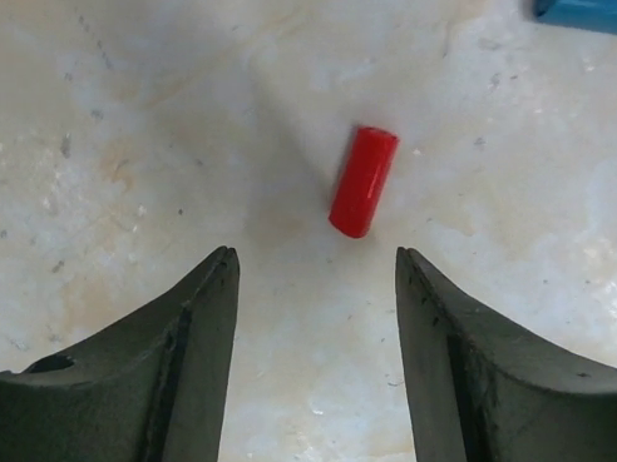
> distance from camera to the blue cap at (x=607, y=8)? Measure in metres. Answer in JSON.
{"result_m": 0.139}
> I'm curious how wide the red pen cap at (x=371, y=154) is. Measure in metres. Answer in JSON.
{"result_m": 0.012}
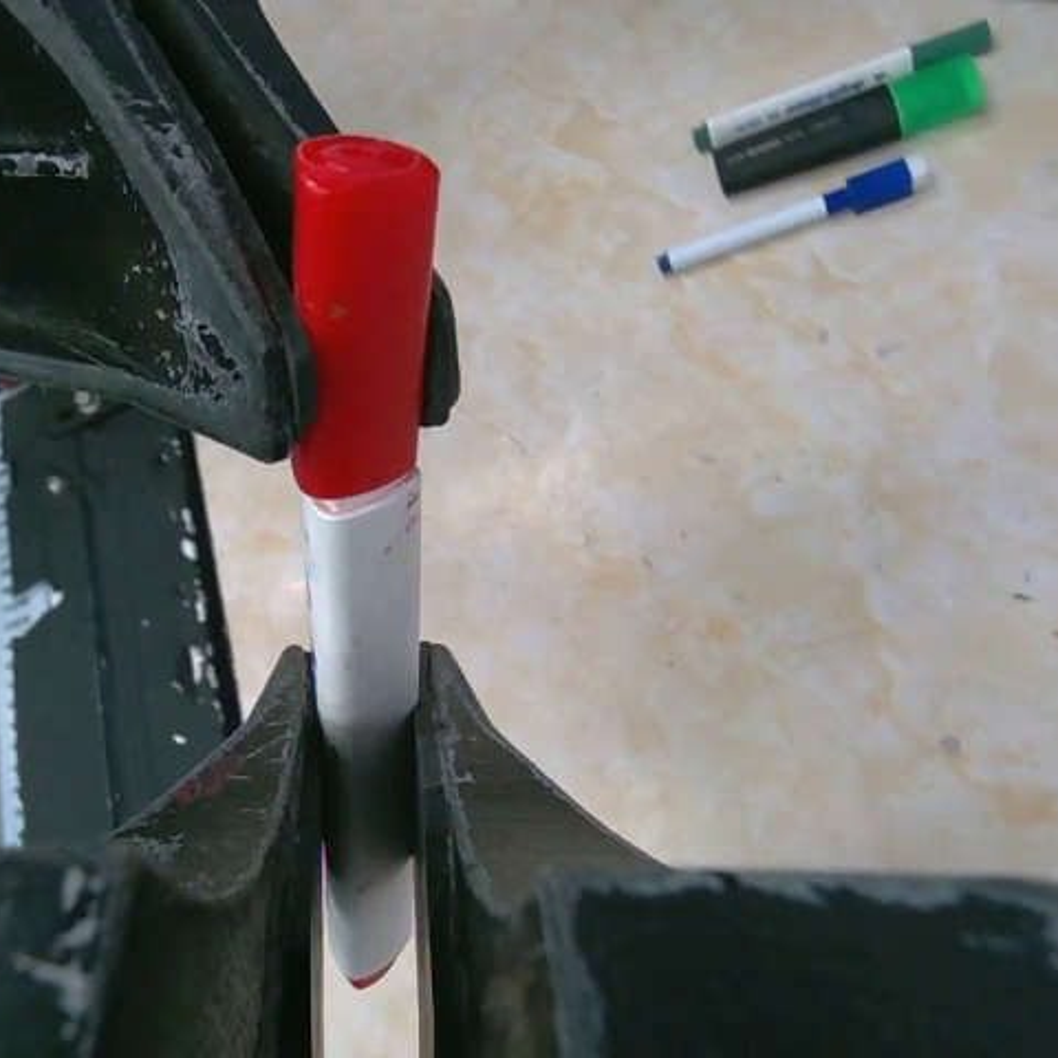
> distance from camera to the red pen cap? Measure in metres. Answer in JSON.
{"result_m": 0.075}
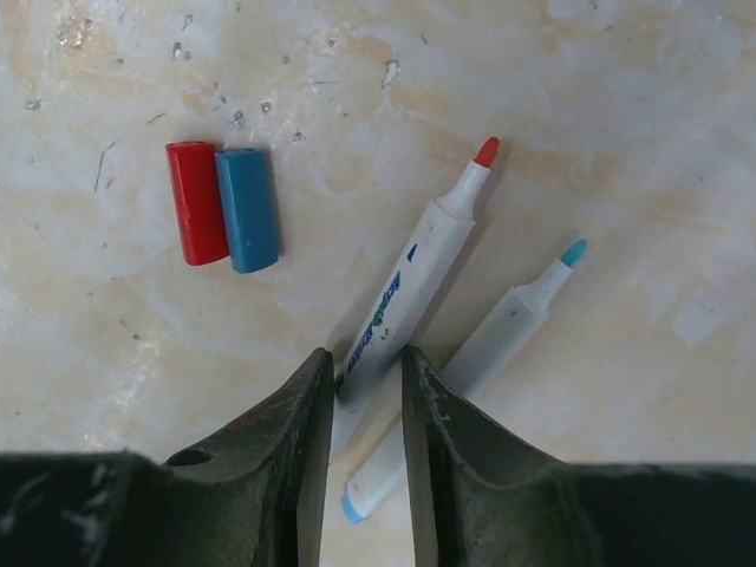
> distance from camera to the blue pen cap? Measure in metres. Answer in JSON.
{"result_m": 0.128}
